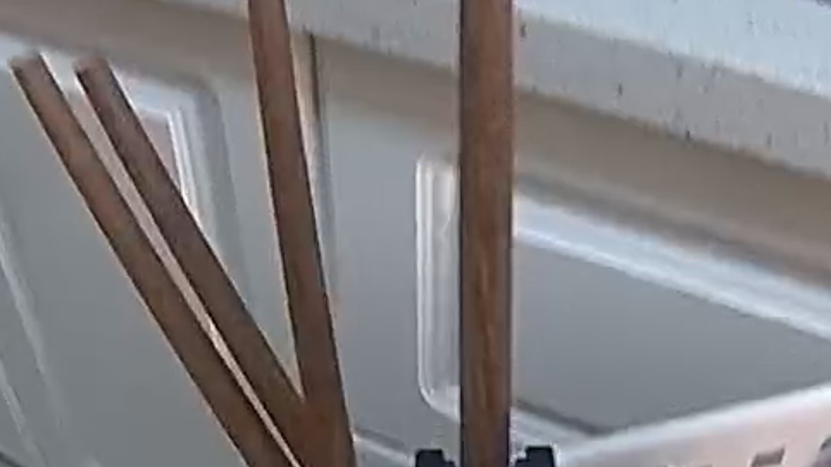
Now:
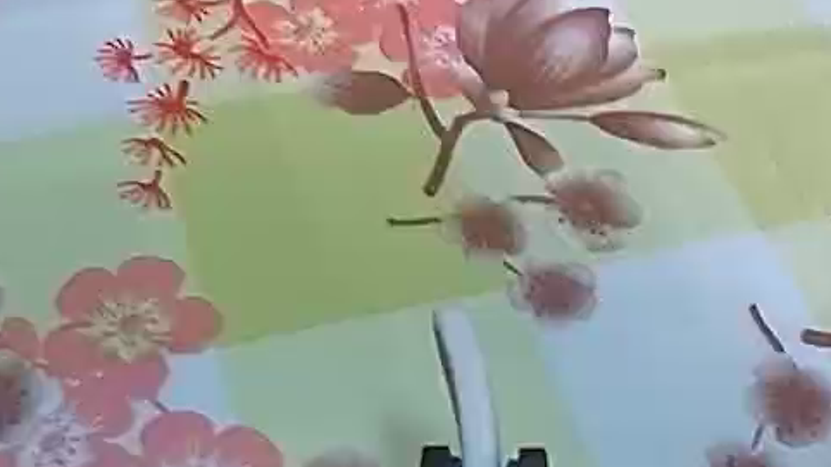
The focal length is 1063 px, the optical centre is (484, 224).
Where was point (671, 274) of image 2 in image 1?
out of view
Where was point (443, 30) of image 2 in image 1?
out of view
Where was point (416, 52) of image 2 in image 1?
out of view
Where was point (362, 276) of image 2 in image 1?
out of view
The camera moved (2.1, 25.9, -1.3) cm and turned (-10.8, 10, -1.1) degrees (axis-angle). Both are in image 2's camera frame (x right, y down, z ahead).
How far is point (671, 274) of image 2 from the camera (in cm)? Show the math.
Match in image 1: out of view, so can't triangulate
Depth ≈ 20.5 cm
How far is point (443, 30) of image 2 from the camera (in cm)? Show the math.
Match in image 1: out of view, so can't triangulate
Depth ≈ 23.8 cm
